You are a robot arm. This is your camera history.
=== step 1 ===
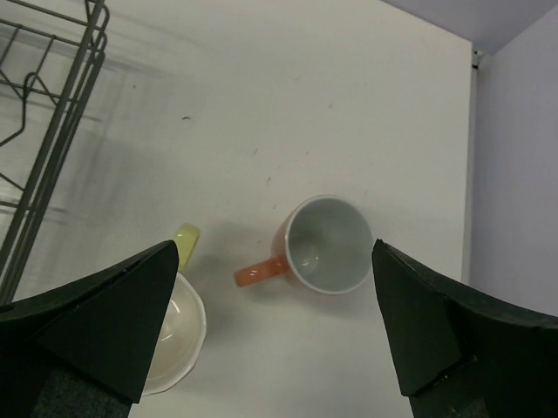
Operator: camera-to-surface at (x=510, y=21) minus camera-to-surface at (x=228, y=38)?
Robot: roughly 8.2 centimetres
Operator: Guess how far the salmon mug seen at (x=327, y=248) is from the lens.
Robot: roughly 35.8 centimetres
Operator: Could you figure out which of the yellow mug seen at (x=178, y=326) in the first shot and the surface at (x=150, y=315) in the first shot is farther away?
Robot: the yellow mug seen at (x=178, y=326) in the first shot
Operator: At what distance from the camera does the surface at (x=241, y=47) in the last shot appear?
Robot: roughly 41.6 centimetres
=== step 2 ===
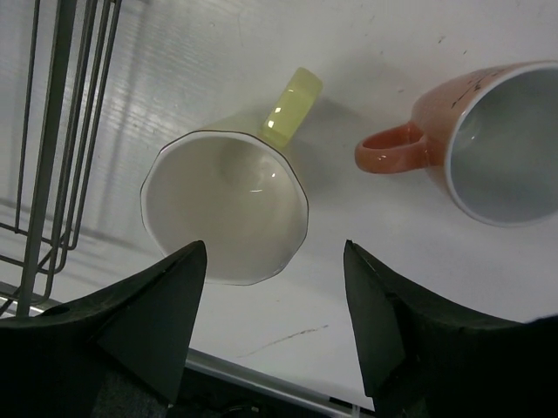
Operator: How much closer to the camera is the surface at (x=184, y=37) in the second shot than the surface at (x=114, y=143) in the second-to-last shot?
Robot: 10.7 centimetres
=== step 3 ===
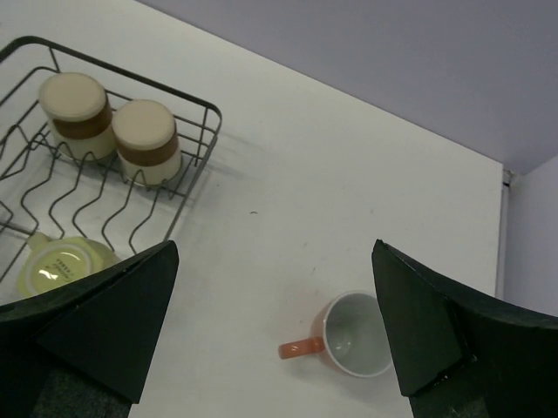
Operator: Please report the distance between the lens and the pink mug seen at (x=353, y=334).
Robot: roughly 41.3 centimetres
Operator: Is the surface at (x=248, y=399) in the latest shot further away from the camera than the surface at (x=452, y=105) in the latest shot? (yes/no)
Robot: no
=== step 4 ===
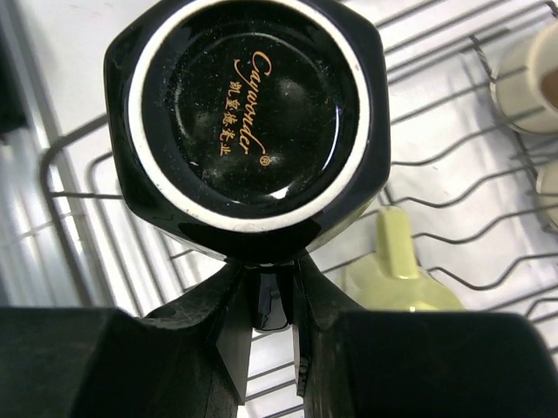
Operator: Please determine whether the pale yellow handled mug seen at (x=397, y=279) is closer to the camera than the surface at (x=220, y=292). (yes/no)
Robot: no
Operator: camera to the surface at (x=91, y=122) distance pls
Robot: roughly 32.9 centimetres
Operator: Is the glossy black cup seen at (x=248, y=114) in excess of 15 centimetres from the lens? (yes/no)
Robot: no
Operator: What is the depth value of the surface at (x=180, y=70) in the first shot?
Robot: roughly 38.6 centimetres
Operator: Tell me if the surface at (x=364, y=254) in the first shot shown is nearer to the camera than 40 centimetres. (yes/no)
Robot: yes
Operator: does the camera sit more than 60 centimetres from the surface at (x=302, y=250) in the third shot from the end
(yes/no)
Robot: no
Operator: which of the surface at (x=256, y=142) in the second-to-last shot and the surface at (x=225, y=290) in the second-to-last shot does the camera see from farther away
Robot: the surface at (x=256, y=142) in the second-to-last shot
